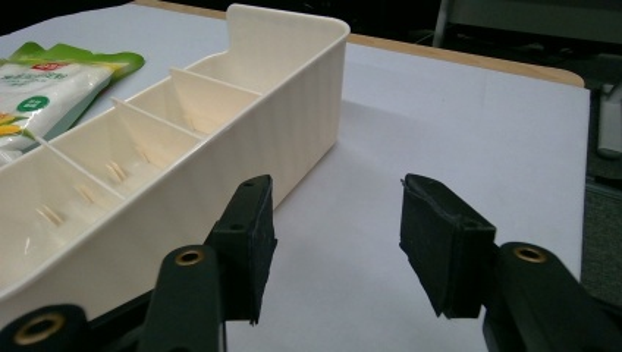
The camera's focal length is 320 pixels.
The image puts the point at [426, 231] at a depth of 8.4 centimetres.
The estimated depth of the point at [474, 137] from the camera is 26.4 centimetres.
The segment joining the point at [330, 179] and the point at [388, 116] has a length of 9.6 centimetres.
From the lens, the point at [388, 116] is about 29.2 centimetres away.
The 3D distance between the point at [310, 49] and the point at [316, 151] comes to 7.8 centimetres.
